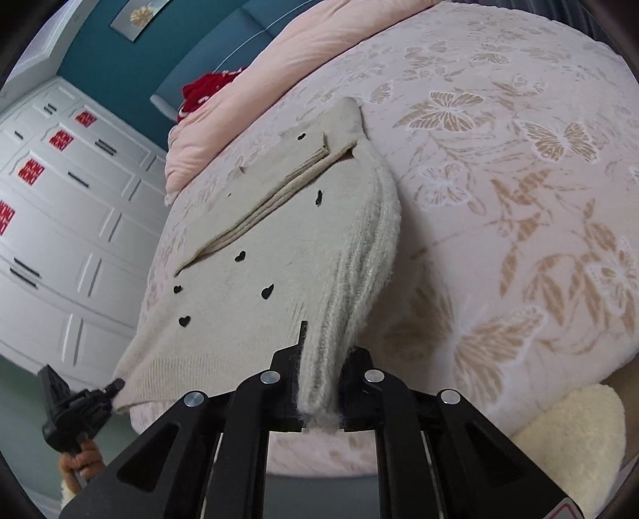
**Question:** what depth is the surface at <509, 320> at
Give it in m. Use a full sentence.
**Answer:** In camera coordinates, the surface at <509, 320> has a depth of 0.151 metres.

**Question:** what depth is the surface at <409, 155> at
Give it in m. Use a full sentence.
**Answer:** In camera coordinates, the surface at <409, 155> has a depth of 0.283 metres.

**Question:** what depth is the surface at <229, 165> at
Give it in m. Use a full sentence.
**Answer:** In camera coordinates, the surface at <229, 165> has a depth of 0.715 metres.

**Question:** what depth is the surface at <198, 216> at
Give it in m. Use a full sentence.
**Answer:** In camera coordinates, the surface at <198, 216> has a depth of 0.604 metres.

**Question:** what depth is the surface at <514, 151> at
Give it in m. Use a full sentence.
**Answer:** In camera coordinates, the surface at <514, 151> has a depth of 0.193 metres.

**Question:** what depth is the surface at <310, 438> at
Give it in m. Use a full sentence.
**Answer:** In camera coordinates, the surface at <310, 438> has a depth of 0.199 metres.

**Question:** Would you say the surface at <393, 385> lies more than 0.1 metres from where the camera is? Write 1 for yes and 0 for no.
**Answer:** 0

